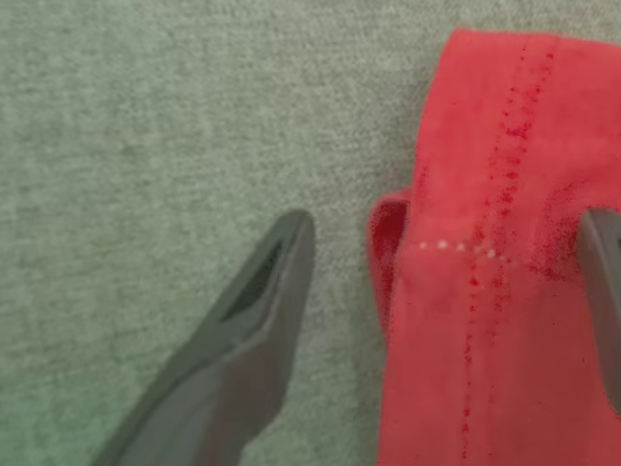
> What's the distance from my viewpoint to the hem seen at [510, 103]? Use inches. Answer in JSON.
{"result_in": 4.1}
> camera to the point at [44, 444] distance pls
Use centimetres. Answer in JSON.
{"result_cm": 9.6}
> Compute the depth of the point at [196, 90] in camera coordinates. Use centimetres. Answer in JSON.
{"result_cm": 11.2}
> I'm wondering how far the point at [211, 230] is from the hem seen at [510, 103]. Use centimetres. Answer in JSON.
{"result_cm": 5.2}
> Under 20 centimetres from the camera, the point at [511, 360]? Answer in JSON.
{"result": true}
